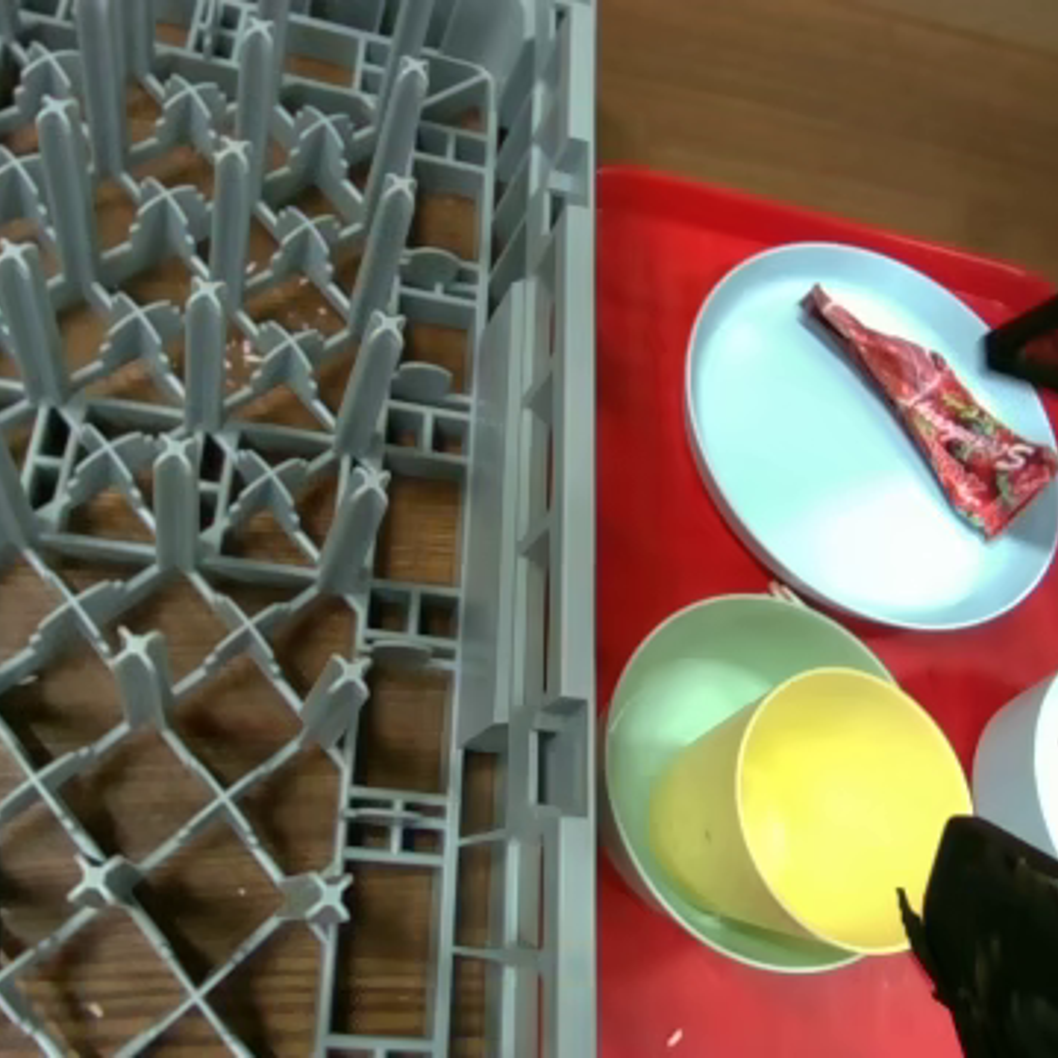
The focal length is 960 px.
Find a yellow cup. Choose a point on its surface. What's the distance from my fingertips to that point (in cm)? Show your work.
Where the fingertips would meet: pixel (453, 869), depth ~ 9.5 cm
Yellow cup: pixel (803, 803), depth ~ 31.9 cm
Forward = object depth - fingertip depth = 31.9 - 9.5 = 22.4 cm
Right of the fingertips ~ 11.5 cm
Down from the fingertips ~ 5.8 cm
Distance = sqrt(forward**2 + right**2 + down**2) = sqrt(22.4**2 + 11.5**2 + 5.8**2) = 25.8 cm
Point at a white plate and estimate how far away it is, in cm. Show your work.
Position in the image: (824, 486)
Edge pixels: (718, 286), (1024, 592)
Apparent size = sqrt((1024 - 718)**2 + (592 - 286)**2) = 433 px
Real size ~ 18.3 cm
Distance = focal length * real size / apparent size = 960 * 18.3 / 433 = 40.6 cm
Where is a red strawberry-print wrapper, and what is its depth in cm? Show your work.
Position in the image: (994, 468)
Edge pixels: (813, 288), (1027, 502)
Apparent size = sqrt((1027 - 813)**2 + (502 - 288)**2) = 303 px
Real size ~ 13.4 cm
Distance = focal length * real size / apparent size = 960 * 13.4 / 303 = 42.5 cm
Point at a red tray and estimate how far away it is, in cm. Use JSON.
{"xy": [680, 230], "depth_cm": 44.9}
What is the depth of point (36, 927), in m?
0.277
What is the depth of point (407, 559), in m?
0.352
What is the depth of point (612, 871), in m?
0.326
